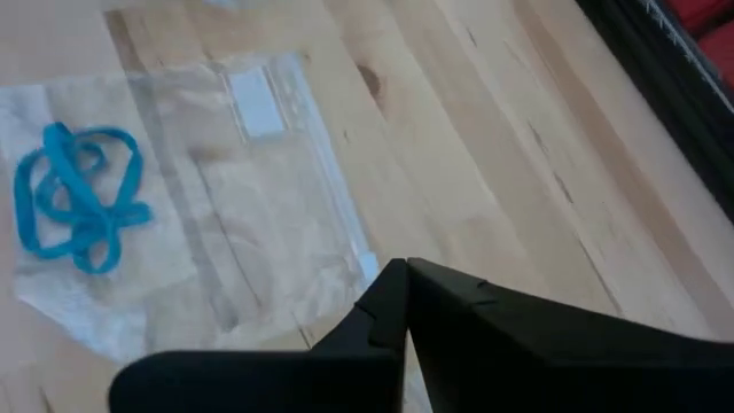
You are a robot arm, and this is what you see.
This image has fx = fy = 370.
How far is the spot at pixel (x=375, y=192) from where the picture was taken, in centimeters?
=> 22.0cm
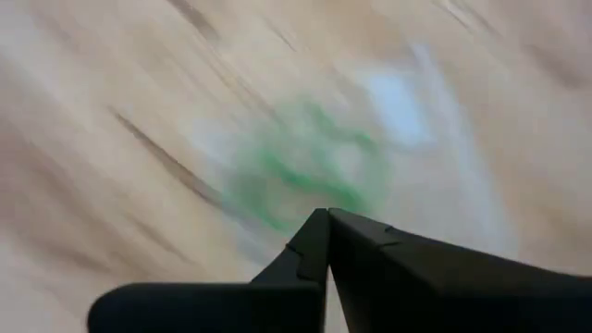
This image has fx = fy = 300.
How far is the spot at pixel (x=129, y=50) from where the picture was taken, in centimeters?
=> 16.7cm
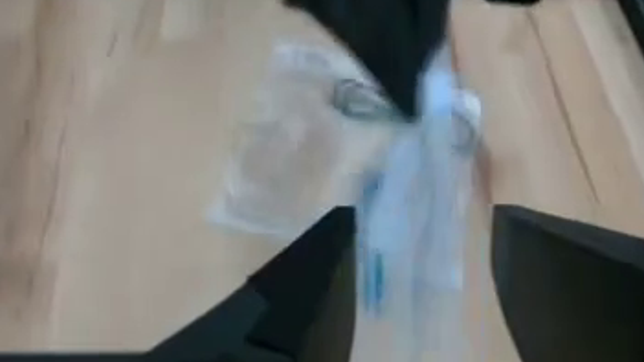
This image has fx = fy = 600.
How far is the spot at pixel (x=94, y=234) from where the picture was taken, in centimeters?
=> 35.6cm
